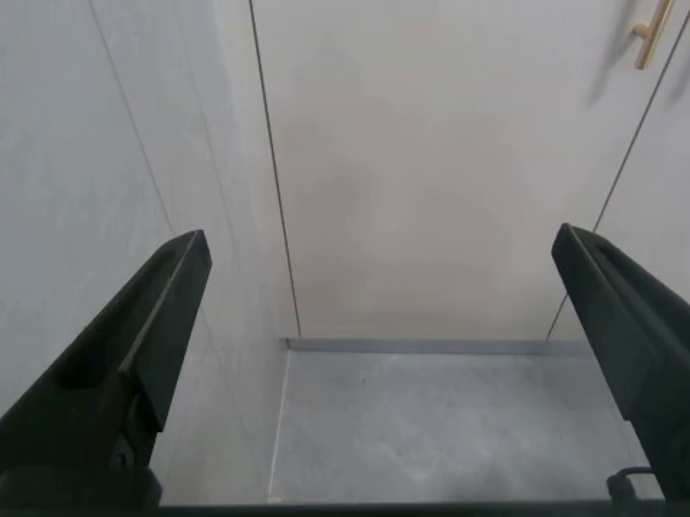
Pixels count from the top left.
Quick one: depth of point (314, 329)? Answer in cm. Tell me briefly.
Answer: Point (314, 329) has a depth from the camera of 77.1 centimetres.
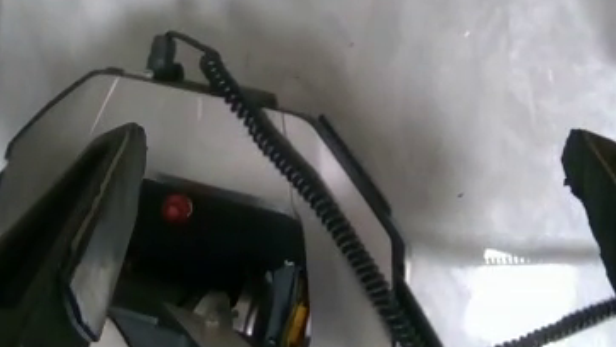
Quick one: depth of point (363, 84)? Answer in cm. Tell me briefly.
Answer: Point (363, 84) has a depth from the camera of 75.5 centimetres.
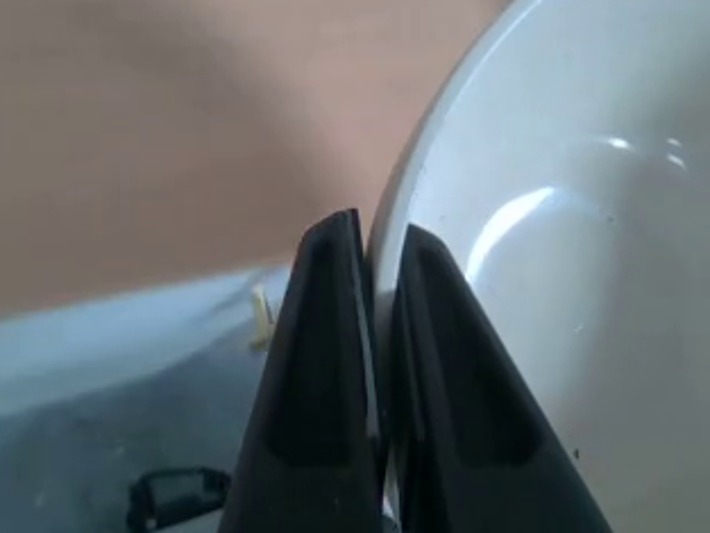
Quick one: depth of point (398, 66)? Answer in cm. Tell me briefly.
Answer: Point (398, 66) has a depth from the camera of 26.9 centimetres.
